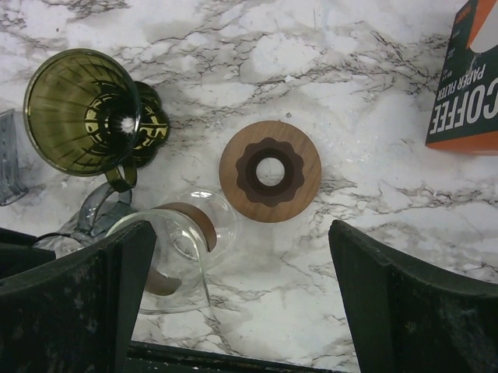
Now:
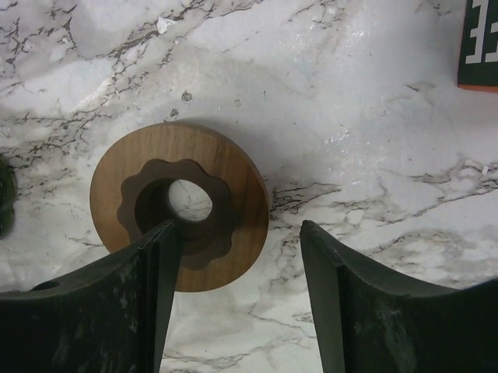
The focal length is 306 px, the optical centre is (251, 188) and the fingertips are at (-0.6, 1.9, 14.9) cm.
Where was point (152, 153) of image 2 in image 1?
[269, 134]
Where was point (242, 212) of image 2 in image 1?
[306, 178]
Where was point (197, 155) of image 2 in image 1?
[292, 141]
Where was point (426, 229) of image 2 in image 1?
[400, 222]
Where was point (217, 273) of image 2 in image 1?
[279, 212]
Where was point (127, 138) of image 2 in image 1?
[258, 124]
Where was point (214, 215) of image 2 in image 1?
[289, 177]
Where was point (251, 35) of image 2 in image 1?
[331, 95]
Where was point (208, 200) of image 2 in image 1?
[281, 174]
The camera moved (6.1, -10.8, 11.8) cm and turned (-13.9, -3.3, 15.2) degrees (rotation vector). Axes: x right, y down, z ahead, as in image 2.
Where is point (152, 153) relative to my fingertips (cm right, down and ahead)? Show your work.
Same point in image 1: (269, 134)
Lens distortion: small
With the camera's turn undone = (269, 134) rotated by (13.9, 3.3, -15.2) degrees = (262, 47)
Shift in x = 262 − 152 = 110 px
Pixels from centre = 262 − 251 = 11 px
Depth = (focal length × move right − pixels from centre × move ahead) / shift = (306 × 6.1 − 11 × 11.8) / 110 = (1866.6 − 129.8) / 110 = 1736.8 / 110 = 15.8 cm
Right of the camera = (x − centre x) × depth / focal length = (152 − 251) × 15.8 / 306 = -5.1 cm
Down from the camera = (y − centre y) × depth / focal length = (153 − 188) × 15.8 / 306 = -1.8 cm
From the fingertips = (right, down, depth) − fingertips = (-5.1, -1.8, 15.8) − (-0.6, 1.9, 14.9) = (-4.5, -3.7, 0.9) cm
If I closed now, would that point be between the fingertips? no
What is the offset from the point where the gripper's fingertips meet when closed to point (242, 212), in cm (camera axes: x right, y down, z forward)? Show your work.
Same point in image 1: (306, 178)
Lens distortion: small
With the camera's turn undone = (306, 178) rotated by (13.9, 3.3, -15.2) degrees = (312, 84)
Shift in y = 84 − 212 = -128 px
Pixels from centre = 84 − 188 = -104 px
Depth = (focal length × move down − pixels from centre × move ahead) / shift = (306 × (-10.8) − (-104) × 11.8) / (-128) = (-3304.8 − (-1227.2)) / (-128) = -2077.6 / (-128) = 16.2 cm
Right of the camera = (x − centre x) × depth / focal length = (242 − 251) × 16.2 / 306 = -0.5 cm
Down from the camera = (y − centre y) × depth / focal length = (212 − 188) × 16.2 / 306 = 1.3 cm
From the fingertips = (right, down, depth) − fingertips = (-0.5, 1.3, 16.2) − (-0.6, 1.9, 14.9) = (0.1, -0.6, 1.3) cm
If I closed now, would that point be between the fingertips? maybe
